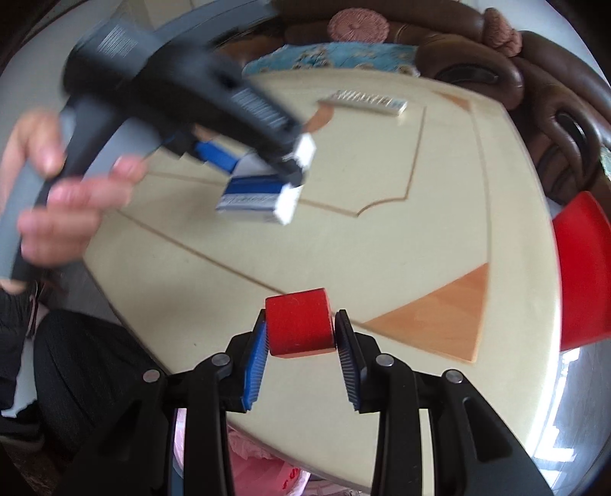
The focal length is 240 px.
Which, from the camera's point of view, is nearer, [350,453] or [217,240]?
[350,453]

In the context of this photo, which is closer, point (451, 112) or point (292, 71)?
point (451, 112)

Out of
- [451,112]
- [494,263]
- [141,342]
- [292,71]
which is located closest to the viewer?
[494,263]

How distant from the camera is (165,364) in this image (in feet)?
0.59

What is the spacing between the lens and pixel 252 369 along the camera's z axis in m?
0.08

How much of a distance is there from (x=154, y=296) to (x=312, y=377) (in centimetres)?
19.0

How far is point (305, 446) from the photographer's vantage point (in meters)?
0.13

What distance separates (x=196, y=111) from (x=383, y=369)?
13.2 cm

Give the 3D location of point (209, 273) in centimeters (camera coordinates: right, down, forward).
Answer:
(-9.4, 1.6, 22.4)

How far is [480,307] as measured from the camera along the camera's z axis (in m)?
0.16

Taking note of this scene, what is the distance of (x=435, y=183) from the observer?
0.774 feet

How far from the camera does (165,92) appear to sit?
0.07m

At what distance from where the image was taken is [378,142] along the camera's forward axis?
0.957 feet

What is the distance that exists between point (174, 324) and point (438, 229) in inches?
10.92

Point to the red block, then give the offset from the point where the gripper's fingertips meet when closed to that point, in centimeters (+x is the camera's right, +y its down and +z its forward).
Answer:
(299,322), offset (-0.3, -0.6, -2.2)

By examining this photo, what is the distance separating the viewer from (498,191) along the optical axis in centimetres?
21.5

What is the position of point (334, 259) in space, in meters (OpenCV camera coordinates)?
(0.028, 0.001, 0.208)

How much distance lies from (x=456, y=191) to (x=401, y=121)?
178 mm
